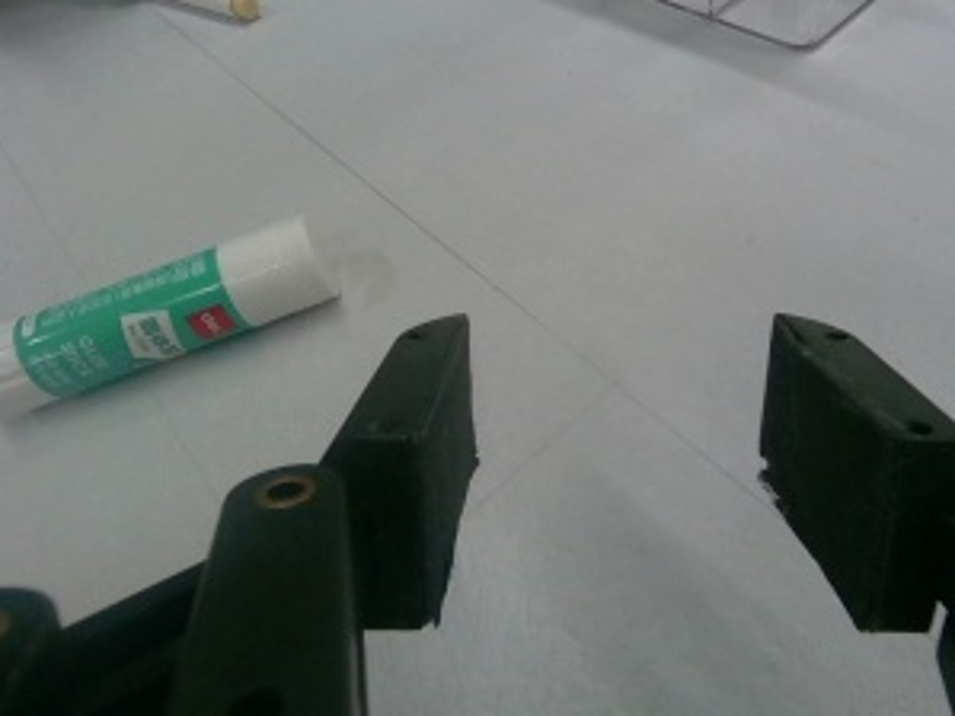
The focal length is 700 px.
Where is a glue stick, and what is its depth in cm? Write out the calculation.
Pixel: (59, 353)
Endpoints: (132, 280), (161, 361)
Span in the image = sqrt((161 - 132)^2 + (361 - 280)^2) = 86 px
Actual span ≈ 2.3 cm
Distance = focal length * actual span / span in the image = 700 * 2.3 / 86 = 18.7 cm
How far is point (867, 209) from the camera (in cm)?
20.0
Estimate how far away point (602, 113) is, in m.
0.243
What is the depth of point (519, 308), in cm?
19.7
